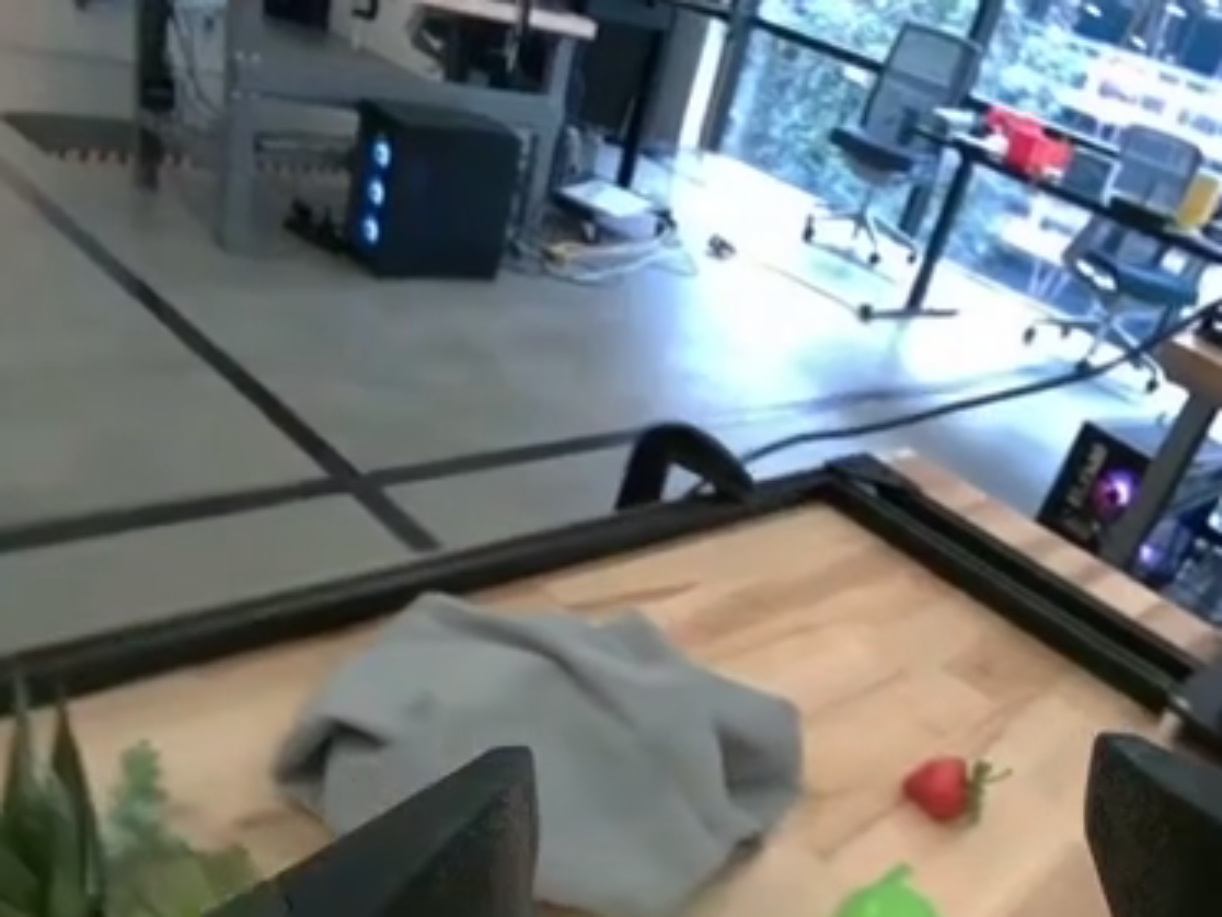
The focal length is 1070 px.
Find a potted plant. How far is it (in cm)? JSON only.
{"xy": [1, 892], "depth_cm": 26.1}
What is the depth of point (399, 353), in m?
3.036
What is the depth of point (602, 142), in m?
4.989
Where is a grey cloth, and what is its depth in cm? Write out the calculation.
Location: (668, 751)
Edges: (338, 673), (777, 821)
Size in pixels = sqrt((777 - 338)^2 + (821 - 673)^2) = 463 px
Physical size ≈ 21.3 cm
Distance from the camera = focal length * physical size / size in pixels = 1070 * 21.3 / 463 = 49.2 cm
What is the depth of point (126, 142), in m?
3.720
